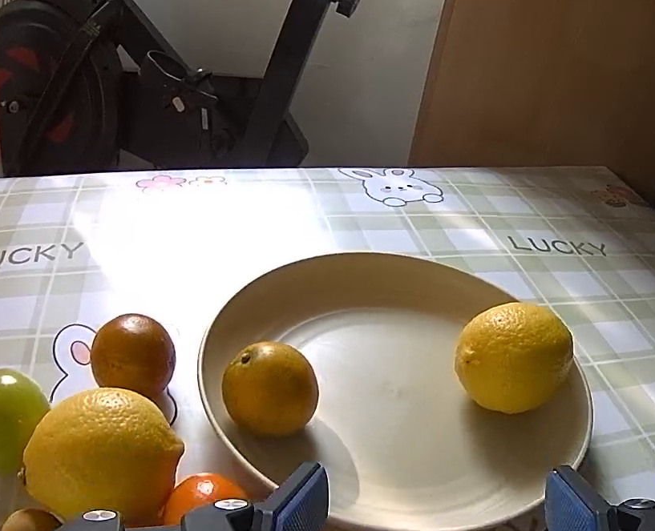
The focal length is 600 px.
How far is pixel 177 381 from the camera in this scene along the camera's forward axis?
0.297 m

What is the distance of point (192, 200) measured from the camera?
0.458m

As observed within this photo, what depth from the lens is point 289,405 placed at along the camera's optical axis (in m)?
0.251

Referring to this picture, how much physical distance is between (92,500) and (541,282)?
1.081 ft

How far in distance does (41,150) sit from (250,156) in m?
0.502

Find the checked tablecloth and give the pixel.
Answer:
[647,355]

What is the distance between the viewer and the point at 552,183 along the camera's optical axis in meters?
0.576

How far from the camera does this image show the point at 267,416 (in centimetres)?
24.9

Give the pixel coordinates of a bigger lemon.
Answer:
[100, 454]

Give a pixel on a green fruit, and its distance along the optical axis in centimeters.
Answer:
(2, 408), 21.9 centimeters

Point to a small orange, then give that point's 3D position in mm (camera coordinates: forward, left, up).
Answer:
[269,389], at (249, 25, -52)

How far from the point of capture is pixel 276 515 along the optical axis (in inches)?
4.37

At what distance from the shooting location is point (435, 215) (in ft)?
1.565

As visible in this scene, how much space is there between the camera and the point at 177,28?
132.6 cm

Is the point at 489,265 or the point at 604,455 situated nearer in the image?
the point at 604,455

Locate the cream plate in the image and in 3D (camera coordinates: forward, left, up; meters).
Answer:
[446,500], at (0.244, -0.050, -0.102)

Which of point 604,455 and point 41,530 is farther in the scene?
point 604,455

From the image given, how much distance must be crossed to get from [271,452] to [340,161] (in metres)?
1.230

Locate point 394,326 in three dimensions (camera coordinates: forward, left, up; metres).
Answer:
(0.344, -0.039, -0.035)

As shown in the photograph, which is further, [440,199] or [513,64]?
[513,64]

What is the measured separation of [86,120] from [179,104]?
38.4cm

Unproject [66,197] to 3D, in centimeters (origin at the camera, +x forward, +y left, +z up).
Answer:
(44.8, 21.0, 5.8)
